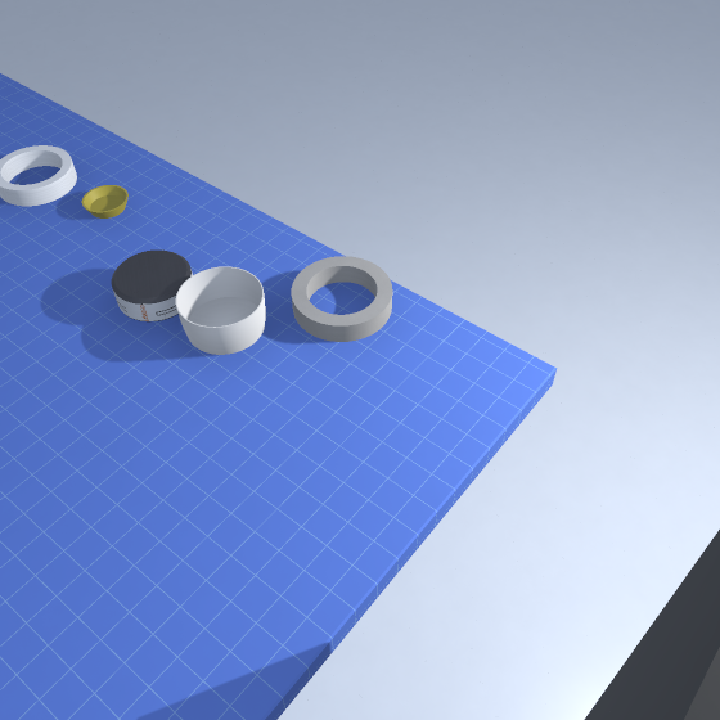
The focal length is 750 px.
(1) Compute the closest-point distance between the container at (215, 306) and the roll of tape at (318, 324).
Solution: roughly 29 millimetres
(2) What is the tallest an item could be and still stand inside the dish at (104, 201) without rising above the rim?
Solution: roughly 11 millimetres
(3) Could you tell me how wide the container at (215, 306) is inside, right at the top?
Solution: roughly 87 millimetres
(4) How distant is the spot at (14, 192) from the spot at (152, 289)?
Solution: roughly 284 millimetres
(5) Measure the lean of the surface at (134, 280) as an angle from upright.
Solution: roughly 90°
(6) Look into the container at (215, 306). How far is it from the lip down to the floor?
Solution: roughly 41 millimetres
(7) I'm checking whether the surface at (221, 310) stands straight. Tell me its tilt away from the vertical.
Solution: roughly 90°
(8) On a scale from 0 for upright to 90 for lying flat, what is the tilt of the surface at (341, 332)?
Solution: roughly 2°
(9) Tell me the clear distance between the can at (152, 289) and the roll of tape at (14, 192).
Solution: roughly 197 millimetres
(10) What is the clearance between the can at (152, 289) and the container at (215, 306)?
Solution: roughly 6 millimetres
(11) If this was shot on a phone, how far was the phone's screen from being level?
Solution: roughly 41°
